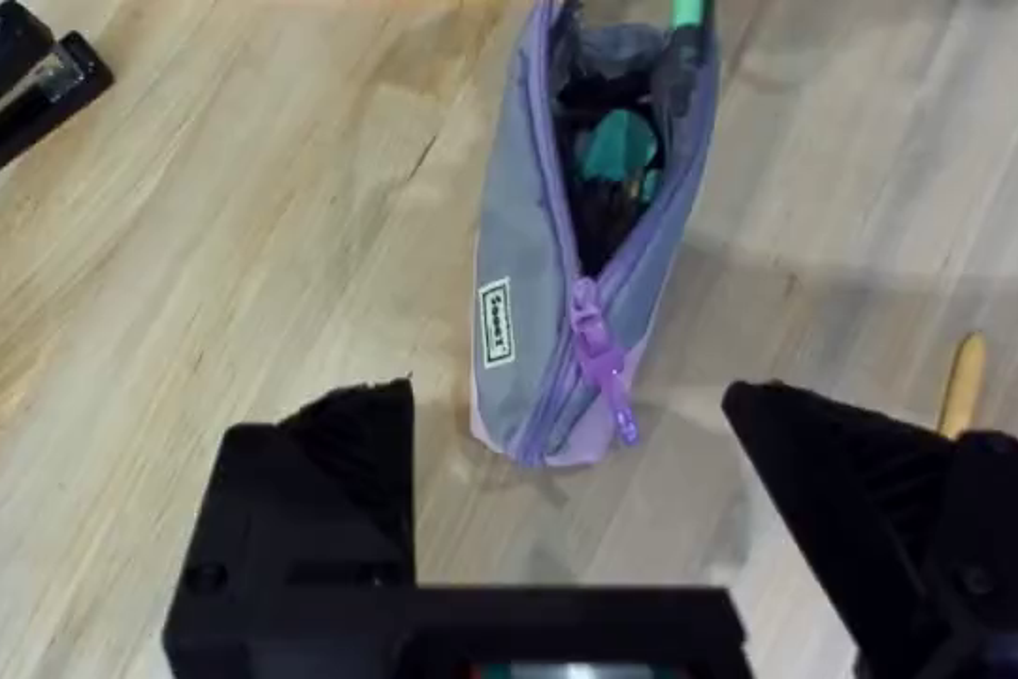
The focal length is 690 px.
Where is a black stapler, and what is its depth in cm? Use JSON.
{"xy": [16, 78], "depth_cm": 39.8}
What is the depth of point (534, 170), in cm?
29.2
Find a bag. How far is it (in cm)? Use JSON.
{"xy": [574, 272], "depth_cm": 28.1}
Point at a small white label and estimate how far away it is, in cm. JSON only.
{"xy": [492, 293], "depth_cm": 32.6}
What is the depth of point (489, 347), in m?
0.324
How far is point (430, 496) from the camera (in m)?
0.360
